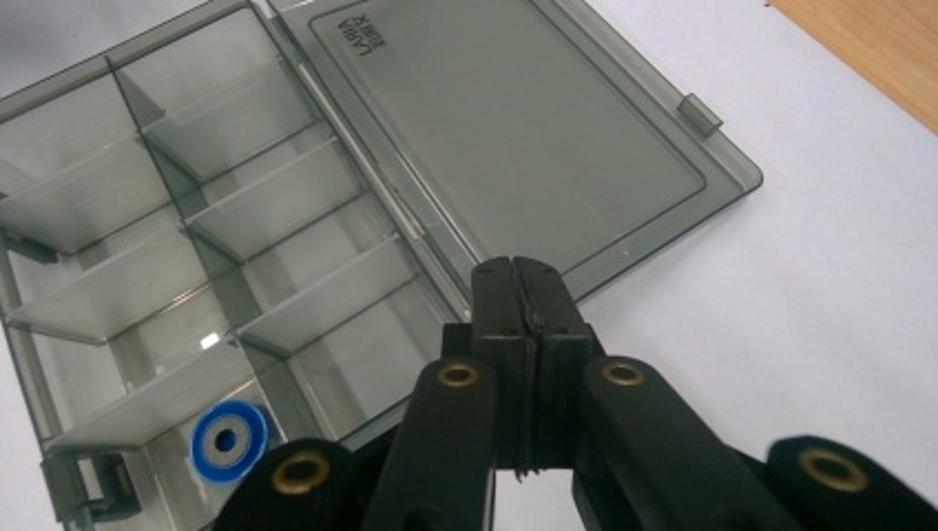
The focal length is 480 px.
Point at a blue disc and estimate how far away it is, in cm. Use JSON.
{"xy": [228, 436], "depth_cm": 17.9}
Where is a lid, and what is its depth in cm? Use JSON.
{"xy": [549, 158], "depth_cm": 22.0}
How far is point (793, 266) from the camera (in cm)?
19.6
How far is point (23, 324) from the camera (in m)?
0.165
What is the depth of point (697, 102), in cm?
21.4
